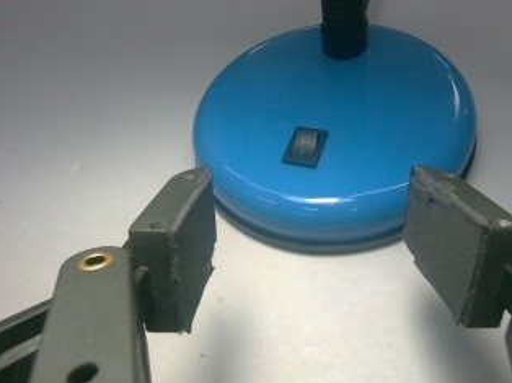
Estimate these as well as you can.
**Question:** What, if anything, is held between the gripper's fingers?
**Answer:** Nothing

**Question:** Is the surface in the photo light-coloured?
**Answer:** Yes, it's whitish.

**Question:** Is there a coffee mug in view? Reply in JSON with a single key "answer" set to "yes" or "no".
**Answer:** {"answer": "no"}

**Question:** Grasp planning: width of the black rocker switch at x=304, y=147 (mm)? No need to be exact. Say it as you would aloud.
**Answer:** Fourteen millimetres

